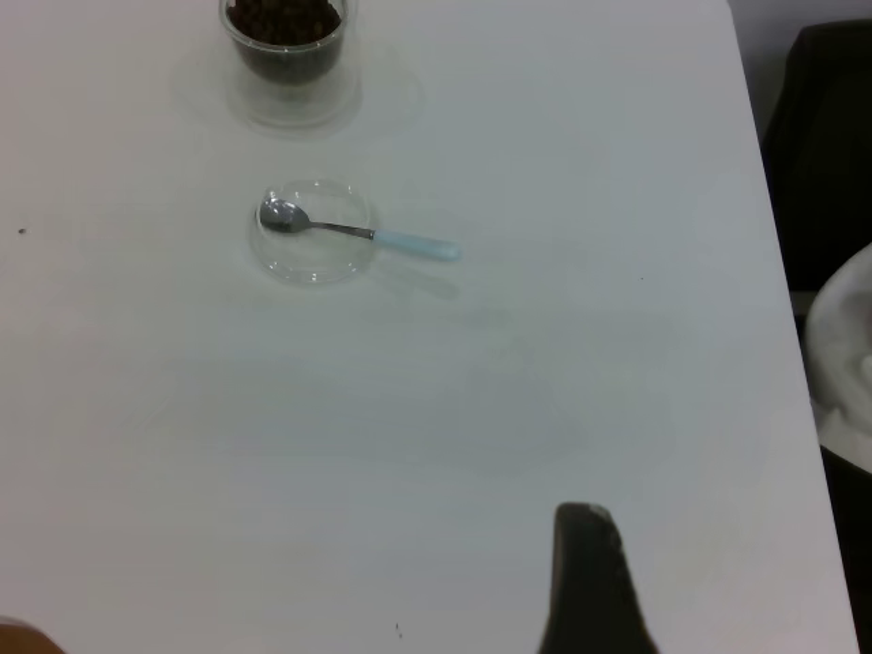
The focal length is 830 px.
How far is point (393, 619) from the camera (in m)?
0.441
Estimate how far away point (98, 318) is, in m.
0.515
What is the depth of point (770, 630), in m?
0.456
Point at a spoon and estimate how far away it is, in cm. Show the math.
Pixel: (279, 214)
Endpoints: (261, 207), (448, 261)
Apparent span = √((448 − 261)² + (261 − 207)²) = 195 px
Physical span ≈ 13.1 cm
Distance from the camera = focal length × physical span / apparent span = 830 × 13.1 / 195 = 55.8 cm
